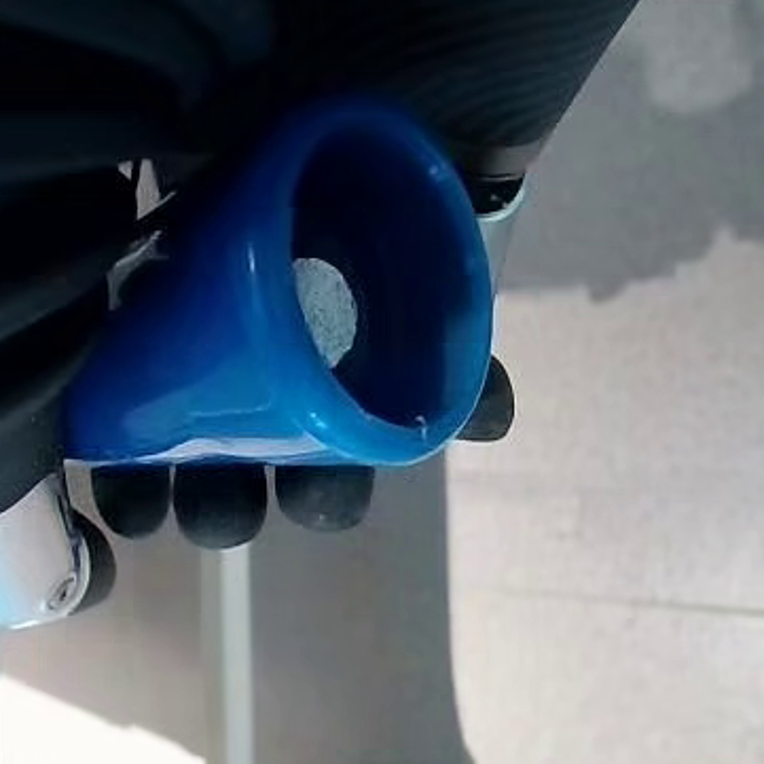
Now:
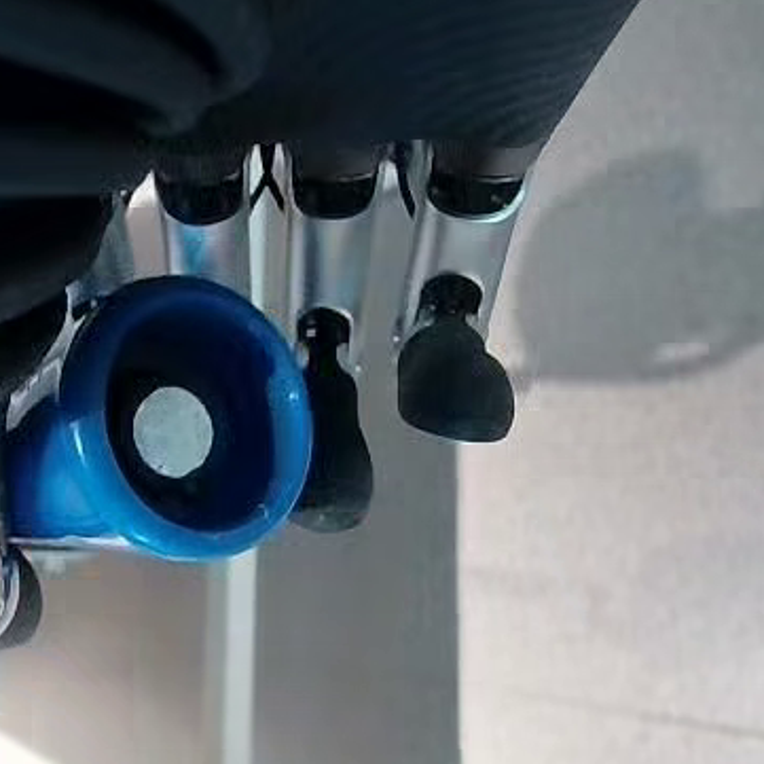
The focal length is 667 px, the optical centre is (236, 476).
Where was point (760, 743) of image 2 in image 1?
[744, 620]
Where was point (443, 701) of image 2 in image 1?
[435, 605]
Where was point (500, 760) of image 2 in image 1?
[492, 656]
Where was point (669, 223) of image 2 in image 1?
[659, 105]
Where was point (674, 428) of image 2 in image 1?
[662, 319]
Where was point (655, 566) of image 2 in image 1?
[642, 458]
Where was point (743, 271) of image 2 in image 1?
[734, 152]
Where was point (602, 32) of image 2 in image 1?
on the gripper
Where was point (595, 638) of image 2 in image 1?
[584, 532]
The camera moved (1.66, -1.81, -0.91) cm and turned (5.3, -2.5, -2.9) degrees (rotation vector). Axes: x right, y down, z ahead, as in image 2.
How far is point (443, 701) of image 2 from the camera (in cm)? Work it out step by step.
Same point in image 1: (435, 605)
Lens distortion: small
Corrected for the turn = (435, 605) rotated by (-5.3, 2.5, 2.9) degrees = (464, 684)
Parallax in x = 464 - 443 = 21 px
Pixels from centre = 464 - 236 = 228 px
Depth = (focal length * move right - pixels from centre * move ahead) / parallax = (667 * 1.66 - 228 * (-0.91)) / 21 = (1107.22 - (-207.48)) / 21 = 1314.7 / 21 = 62.6 cm
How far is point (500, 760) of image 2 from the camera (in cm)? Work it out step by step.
Same point in image 1: (492, 656)
Lens distortion: small
Corrected for the turn = (492, 656) rotated by (-5.3, 2.5, 2.9) degrees = (523, 742)
Parallax in x = 523 - 500 = 23 px
Pixels from centre = 523 - 236 = 287 px
Depth = (focal length * move right - pixels from centre * move ahead) / parallax = (667 * 1.66 - 287 * (-0.91)) / 23 = (1107.22 - (-261.17)) / 23 = 1368.39 / 23 = 59.5 cm
